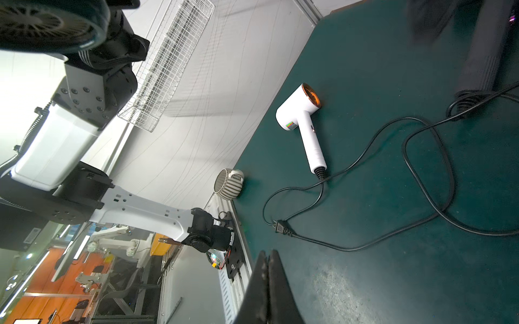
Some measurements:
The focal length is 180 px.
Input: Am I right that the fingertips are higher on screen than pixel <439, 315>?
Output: yes
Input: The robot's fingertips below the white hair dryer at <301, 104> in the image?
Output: yes
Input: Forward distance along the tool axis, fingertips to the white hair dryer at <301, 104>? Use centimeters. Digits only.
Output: 41.9
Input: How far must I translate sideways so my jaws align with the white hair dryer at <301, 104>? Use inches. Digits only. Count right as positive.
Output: 3.5
